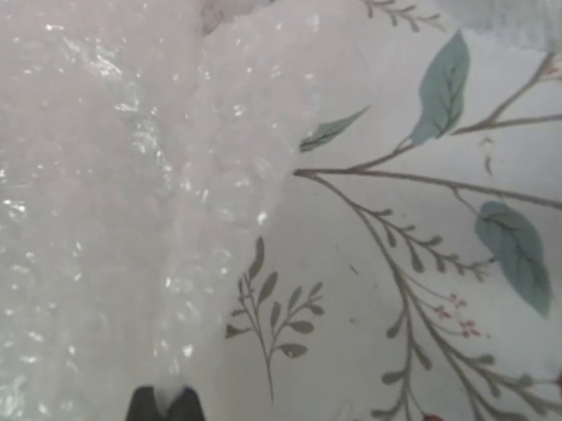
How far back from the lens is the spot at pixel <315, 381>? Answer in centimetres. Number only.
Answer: 14.1
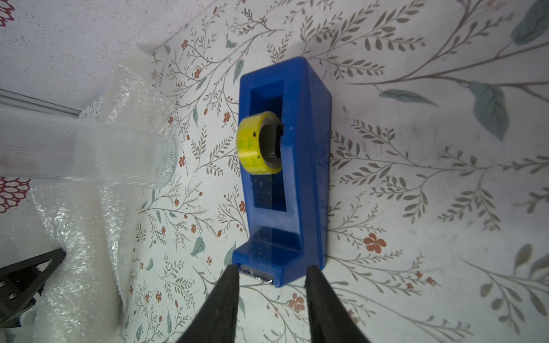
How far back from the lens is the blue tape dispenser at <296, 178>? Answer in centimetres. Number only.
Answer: 12.7
